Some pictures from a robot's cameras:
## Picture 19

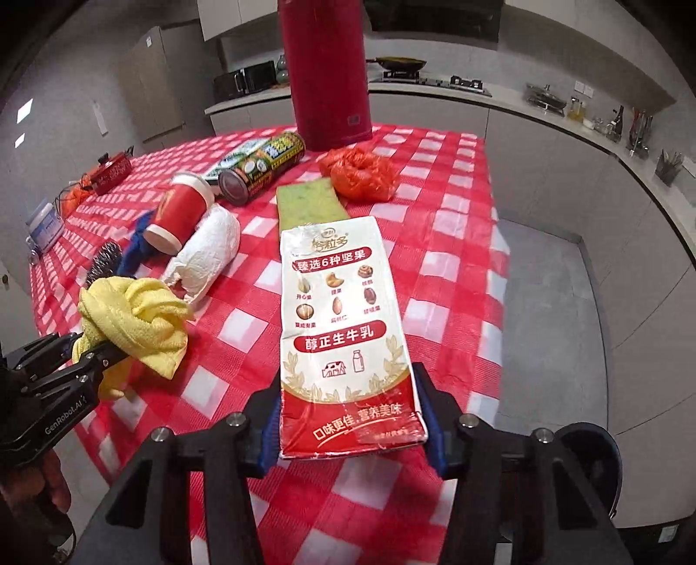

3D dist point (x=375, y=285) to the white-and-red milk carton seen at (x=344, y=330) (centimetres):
2.3
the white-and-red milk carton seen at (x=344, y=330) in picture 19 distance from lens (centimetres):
10.1
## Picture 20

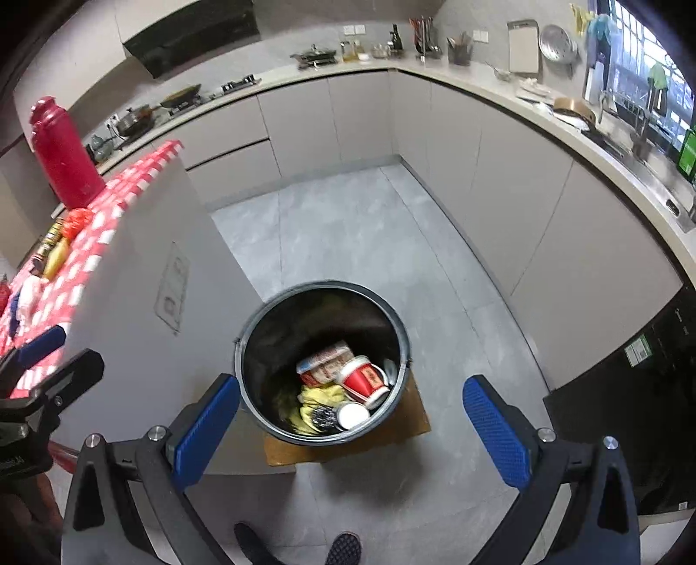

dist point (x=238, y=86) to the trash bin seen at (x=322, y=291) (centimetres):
174.1
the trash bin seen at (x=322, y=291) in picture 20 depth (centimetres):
40.4
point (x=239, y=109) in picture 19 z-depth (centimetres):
150.0
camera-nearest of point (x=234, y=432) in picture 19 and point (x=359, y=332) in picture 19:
point (x=234, y=432) in picture 19
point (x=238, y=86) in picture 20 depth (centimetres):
121.1
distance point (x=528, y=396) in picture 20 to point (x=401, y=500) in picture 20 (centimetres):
62.3
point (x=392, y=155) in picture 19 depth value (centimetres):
34.8
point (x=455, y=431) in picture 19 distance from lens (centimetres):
6.9
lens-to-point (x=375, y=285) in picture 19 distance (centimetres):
10.8
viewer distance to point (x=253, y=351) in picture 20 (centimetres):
37.8
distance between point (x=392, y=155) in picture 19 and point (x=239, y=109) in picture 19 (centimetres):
189.5
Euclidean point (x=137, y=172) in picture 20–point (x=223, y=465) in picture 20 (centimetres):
65.1
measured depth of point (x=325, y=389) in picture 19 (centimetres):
9.0
